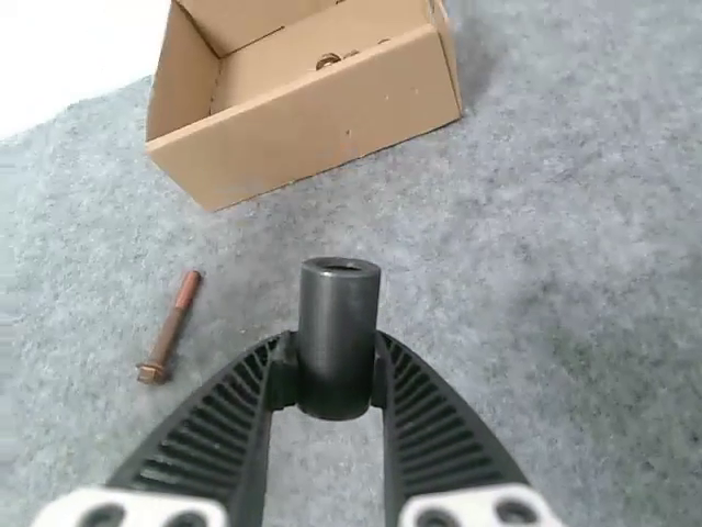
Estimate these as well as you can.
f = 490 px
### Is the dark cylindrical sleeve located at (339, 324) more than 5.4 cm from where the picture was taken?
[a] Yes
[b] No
[a] Yes

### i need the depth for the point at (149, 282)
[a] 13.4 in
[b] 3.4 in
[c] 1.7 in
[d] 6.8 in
[a] 13.4 in

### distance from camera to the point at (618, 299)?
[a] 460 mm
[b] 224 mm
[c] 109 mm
[b] 224 mm

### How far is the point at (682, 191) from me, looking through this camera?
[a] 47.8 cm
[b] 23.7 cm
[b] 23.7 cm

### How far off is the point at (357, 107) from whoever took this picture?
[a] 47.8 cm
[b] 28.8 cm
[b] 28.8 cm

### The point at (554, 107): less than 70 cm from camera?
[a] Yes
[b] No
[a] Yes

